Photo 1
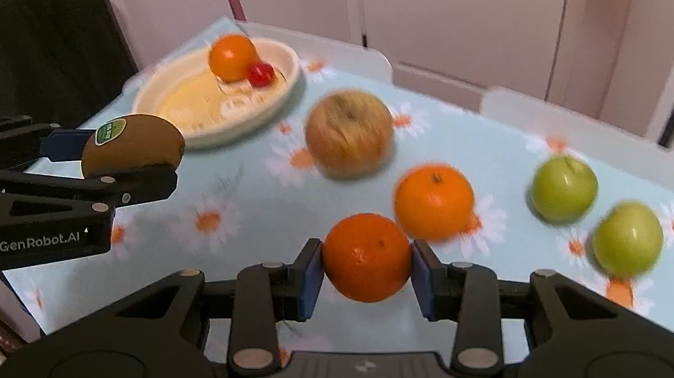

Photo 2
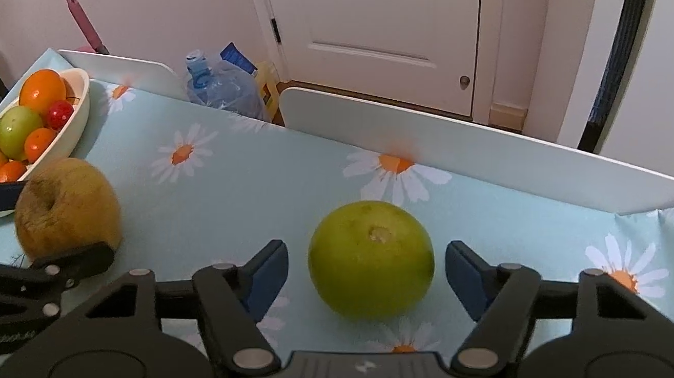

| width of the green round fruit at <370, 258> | 1.8 in |
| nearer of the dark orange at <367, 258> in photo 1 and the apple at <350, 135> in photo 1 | The dark orange |
